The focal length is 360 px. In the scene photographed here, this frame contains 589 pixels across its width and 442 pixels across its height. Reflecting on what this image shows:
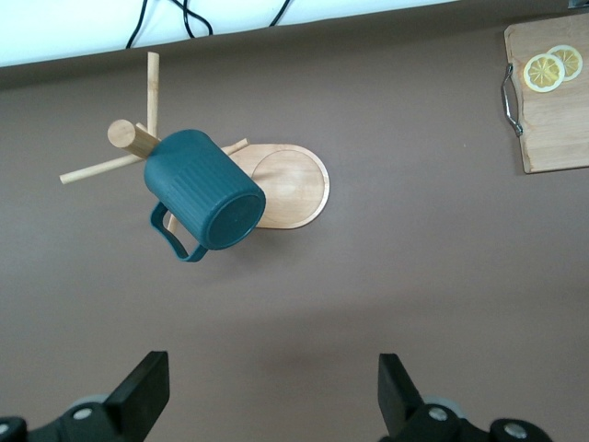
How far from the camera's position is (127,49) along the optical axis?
60.7 cm

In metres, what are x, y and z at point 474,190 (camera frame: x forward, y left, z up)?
(0.568, -0.283, 0.055)

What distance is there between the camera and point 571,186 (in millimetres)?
560

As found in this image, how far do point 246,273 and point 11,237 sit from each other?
0.412 m

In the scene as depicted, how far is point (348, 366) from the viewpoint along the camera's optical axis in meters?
0.569

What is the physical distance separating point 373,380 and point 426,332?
0.114 meters

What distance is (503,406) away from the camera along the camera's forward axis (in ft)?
1.815

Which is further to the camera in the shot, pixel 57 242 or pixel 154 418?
pixel 57 242

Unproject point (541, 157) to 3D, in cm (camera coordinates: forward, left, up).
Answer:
(54.8, -37.9, 10.4)

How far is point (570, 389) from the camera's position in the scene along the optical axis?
54.9 centimetres

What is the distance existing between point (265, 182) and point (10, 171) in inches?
17.56

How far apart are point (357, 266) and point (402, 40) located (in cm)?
37.7

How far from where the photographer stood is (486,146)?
1.866 feet

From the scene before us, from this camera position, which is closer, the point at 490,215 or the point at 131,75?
the point at 490,215

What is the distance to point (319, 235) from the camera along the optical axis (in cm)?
57.9

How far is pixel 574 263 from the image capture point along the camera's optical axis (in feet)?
1.823

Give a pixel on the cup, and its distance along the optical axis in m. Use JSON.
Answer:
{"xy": [204, 191], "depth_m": 0.309}

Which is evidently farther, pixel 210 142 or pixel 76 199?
pixel 76 199
